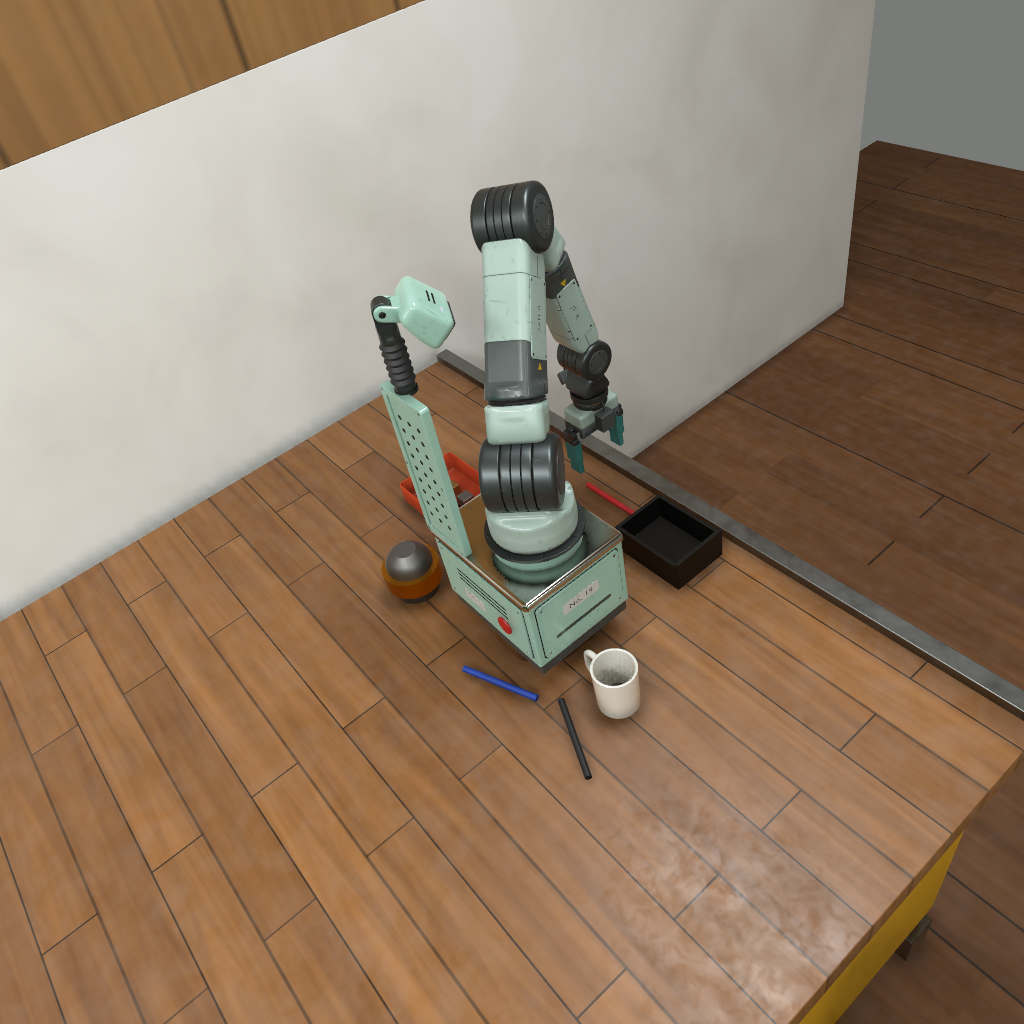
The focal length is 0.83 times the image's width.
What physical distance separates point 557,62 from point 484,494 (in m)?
1.375

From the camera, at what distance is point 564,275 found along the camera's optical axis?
1347 millimetres

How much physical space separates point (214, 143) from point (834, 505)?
2.061 m

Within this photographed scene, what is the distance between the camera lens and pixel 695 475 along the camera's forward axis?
296.2 centimetres

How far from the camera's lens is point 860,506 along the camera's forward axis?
273.1 cm

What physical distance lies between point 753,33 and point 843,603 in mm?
1843

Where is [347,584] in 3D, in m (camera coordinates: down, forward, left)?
(0.146, 1.726, 0.330)

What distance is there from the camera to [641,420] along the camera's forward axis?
9.871ft

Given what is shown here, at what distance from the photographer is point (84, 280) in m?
1.656

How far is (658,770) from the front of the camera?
4.348ft

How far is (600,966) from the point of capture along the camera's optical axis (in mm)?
1141

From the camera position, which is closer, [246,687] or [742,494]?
[246,687]

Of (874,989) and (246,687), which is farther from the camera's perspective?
(874,989)

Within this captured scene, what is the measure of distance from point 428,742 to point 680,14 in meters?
1.987

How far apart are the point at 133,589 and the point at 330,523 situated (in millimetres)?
435

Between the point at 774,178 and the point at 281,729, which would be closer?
the point at 281,729

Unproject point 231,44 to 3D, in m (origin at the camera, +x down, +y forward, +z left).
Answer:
(-0.884, 1.626, 0.531)

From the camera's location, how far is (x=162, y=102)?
5.241 ft

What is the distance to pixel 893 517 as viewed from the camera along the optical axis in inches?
105.33

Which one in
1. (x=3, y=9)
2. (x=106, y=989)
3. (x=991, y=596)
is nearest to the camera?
(x=106, y=989)

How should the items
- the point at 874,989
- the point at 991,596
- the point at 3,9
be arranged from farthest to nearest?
the point at 991,596
the point at 874,989
the point at 3,9

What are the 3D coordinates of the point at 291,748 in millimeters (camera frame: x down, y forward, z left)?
(405, 1470, 377)

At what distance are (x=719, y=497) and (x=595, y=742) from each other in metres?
1.644
